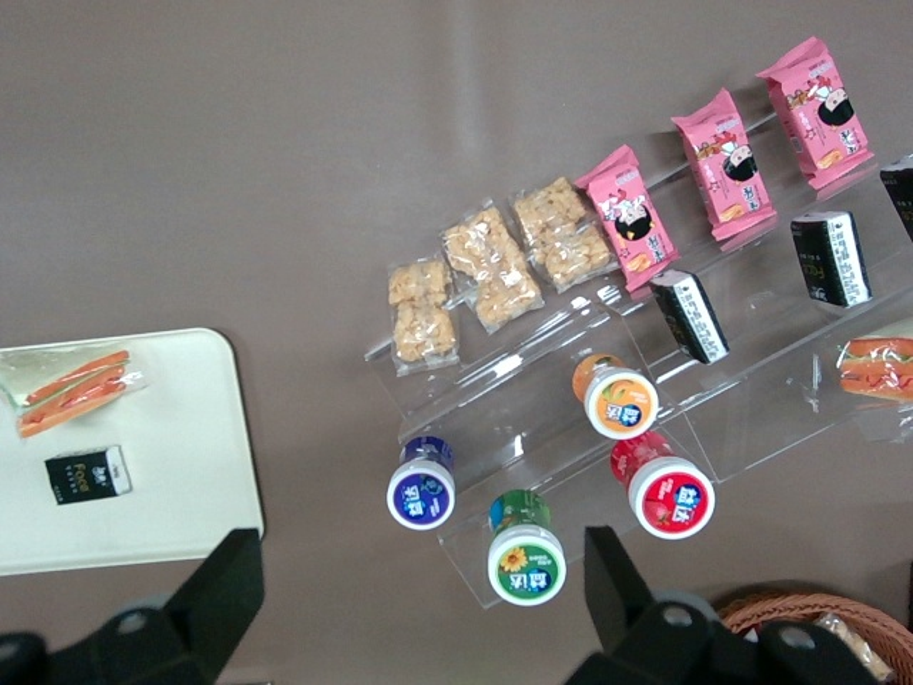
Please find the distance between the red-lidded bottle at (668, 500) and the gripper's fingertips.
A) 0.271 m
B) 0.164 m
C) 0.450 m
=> A
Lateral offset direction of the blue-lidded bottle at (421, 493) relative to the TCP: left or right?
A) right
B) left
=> B
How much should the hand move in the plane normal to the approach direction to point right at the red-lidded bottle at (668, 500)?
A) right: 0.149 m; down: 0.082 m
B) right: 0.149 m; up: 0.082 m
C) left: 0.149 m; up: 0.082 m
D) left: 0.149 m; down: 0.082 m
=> A
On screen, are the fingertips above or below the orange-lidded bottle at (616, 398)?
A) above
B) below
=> B
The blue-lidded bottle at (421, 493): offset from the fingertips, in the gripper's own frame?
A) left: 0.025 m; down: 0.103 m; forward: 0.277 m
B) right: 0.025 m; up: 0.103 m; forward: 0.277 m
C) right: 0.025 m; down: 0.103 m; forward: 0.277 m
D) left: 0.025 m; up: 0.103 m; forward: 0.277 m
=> A
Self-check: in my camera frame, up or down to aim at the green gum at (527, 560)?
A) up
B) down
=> B
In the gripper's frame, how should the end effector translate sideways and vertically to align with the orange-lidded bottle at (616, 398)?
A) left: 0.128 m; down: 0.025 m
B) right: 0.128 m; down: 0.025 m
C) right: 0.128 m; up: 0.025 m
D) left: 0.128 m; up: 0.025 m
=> B
